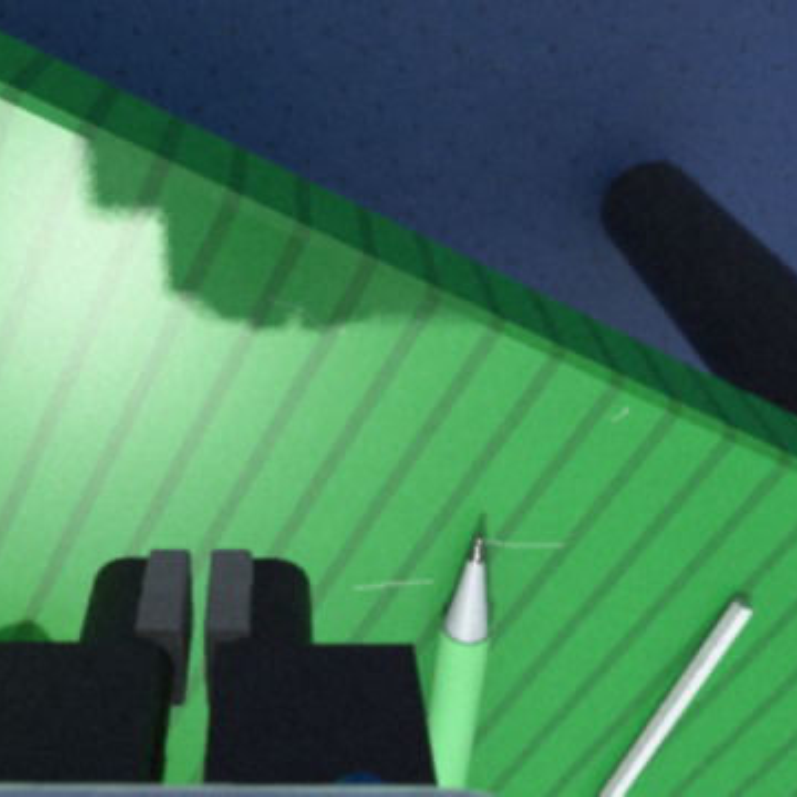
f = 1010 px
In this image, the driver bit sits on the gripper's right.
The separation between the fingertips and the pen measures 9 centimetres.
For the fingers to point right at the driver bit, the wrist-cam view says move down.
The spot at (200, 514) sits 6 centimetres from the gripper's fingertips.
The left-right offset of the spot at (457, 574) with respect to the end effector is 5 centimetres to the right.
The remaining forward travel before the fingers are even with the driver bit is 5 centimetres.
